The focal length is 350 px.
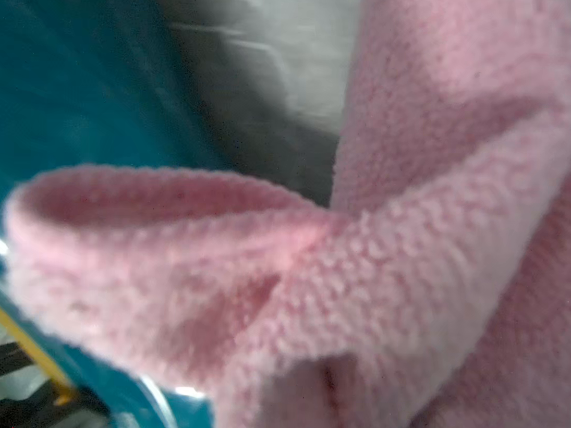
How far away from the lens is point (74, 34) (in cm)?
9.3

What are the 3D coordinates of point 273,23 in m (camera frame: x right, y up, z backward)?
(-0.004, 0.063, -0.120)

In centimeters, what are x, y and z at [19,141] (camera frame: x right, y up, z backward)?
(-6.7, 1.8, -9.7)

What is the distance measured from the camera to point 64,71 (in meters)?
0.095

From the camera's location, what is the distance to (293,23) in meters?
0.116

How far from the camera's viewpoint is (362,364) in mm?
64

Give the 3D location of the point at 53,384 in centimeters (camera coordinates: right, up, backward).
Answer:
(-8.7, -5.9, -15.4)

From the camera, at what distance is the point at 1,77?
3.57 inches

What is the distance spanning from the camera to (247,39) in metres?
0.127

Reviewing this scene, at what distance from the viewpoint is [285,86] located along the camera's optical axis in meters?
0.126

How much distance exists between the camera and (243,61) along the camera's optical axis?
0.430 feet

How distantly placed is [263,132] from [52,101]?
6.6 cm

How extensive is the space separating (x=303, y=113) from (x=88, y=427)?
0.137 m

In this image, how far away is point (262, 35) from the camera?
0.405ft

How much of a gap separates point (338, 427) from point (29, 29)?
10.8 cm
